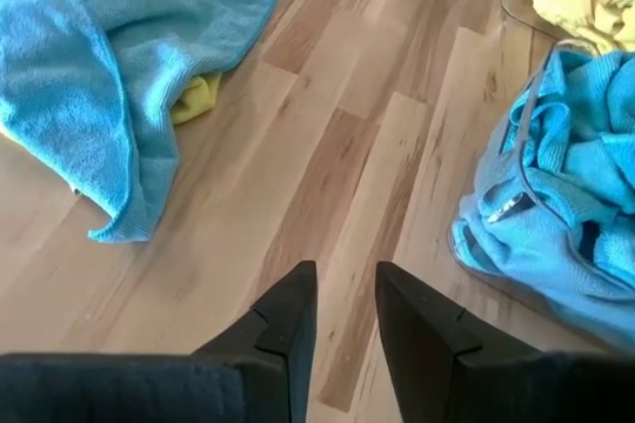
### Please find the distance between the teal towel near x=77, y=81 and the gripper's fingertips.
A. 0.260m B. 0.514m C. 0.067m D. 0.132m
A

